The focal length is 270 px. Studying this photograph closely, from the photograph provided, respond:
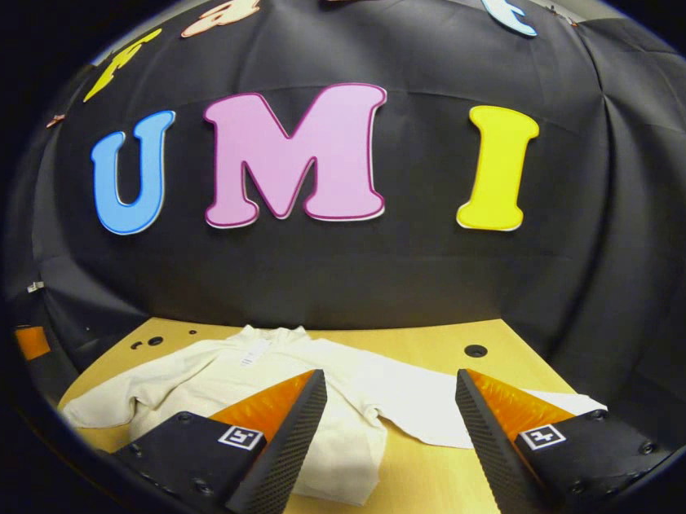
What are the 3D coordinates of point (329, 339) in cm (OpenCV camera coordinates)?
(-3.6, 22.5, 60.6)

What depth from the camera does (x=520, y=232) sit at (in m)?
0.52

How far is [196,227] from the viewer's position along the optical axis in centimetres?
51.7

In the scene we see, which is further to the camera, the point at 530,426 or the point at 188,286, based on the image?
the point at 188,286

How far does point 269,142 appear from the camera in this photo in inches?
17.30

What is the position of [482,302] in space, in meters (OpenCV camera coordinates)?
(0.359, 0.136, 0.599)

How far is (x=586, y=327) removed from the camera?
466mm

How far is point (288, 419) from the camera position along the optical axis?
8.8 centimetres

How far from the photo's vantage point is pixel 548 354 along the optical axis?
581mm

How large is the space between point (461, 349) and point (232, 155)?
2.227 feet

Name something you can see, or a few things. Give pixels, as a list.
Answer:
- table [432,491]

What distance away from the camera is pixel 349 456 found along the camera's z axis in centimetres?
26.7

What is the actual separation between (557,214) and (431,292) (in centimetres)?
40.6

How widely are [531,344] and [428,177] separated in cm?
66.0

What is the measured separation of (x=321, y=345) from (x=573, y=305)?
720mm

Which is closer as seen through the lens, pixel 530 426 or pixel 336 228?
pixel 530 426

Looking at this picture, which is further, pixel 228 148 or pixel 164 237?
pixel 164 237

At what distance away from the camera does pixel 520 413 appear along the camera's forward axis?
70 millimetres
